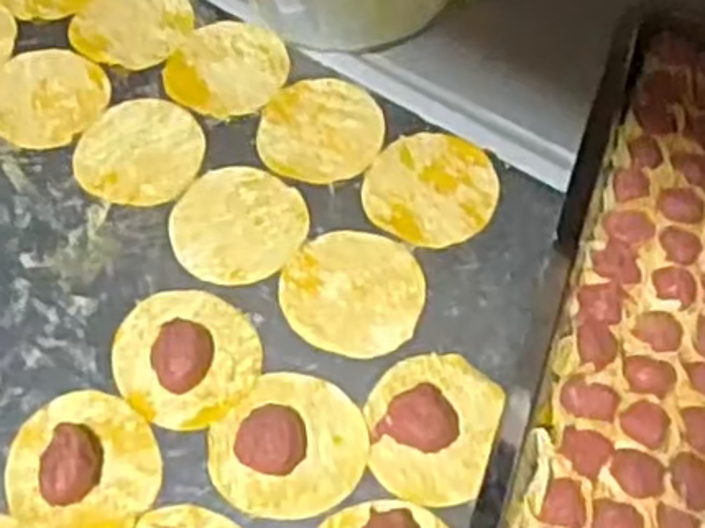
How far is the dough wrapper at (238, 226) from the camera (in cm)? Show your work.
Edges: (167, 226), (309, 226)
Physical span ≈ 9.0 cm
Span in pixels = 309 − 167 = 142 px
Focal length ≈ 1020 px
Depth = focal length × physical span / span in pixels = 1020 × 9.0 / 142 = 64.6 cm
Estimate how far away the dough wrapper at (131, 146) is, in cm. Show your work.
Edges: (73, 153), (205, 153)
Physical span ≈ 8.8 cm
Span in pixels = 205 − 73 = 132 px
Depth = focal length × physical span / span in pixels = 1020 × 8.8 / 132 = 68.0 cm
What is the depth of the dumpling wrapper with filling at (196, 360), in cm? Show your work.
Edges: (110, 360), (263, 360)
Physical span ≈ 8.8 cm
Span in pixels = 263 − 110 = 153 px
Depth = focal length × physical span / span in pixels = 1020 × 8.8 / 153 = 58.7 cm
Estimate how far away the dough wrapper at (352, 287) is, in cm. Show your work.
Edges: (278, 295), (426, 295)
Physical span ≈ 8.9 cm
Span in pixels = 426 − 278 = 148 px
Depth = focal length × physical span / span in pixels = 1020 × 8.9 / 148 = 61.3 cm
